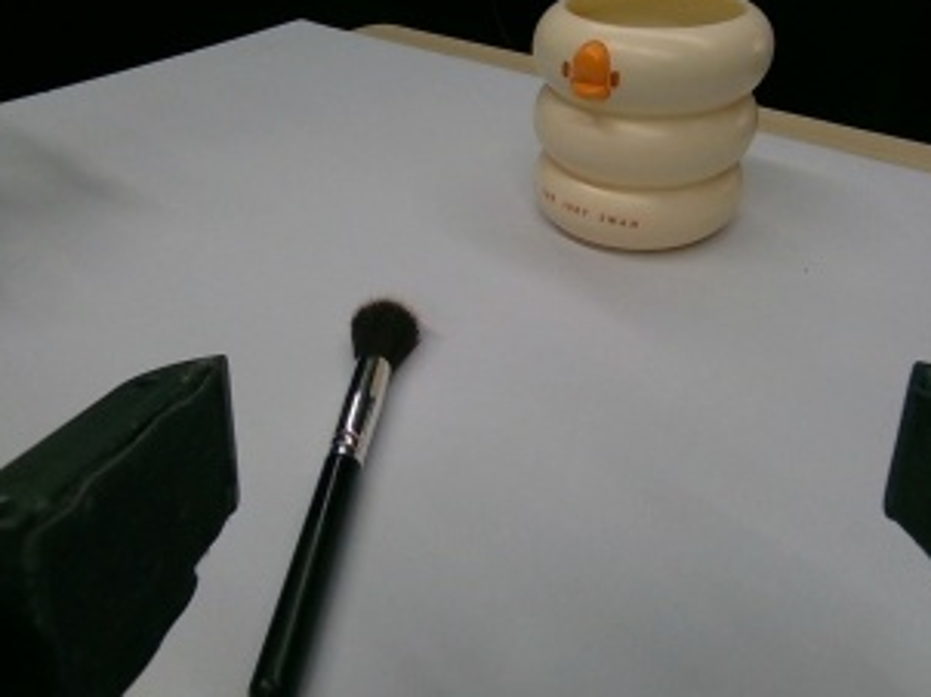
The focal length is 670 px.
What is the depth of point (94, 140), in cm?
44.9
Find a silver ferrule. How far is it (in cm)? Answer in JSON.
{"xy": [365, 402], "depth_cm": 23.1}
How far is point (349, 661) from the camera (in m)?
0.17
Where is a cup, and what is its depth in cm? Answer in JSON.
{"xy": [655, 50], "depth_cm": 25.9}
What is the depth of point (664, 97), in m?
0.27
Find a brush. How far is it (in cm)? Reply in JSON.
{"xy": [386, 334], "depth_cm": 25.5}
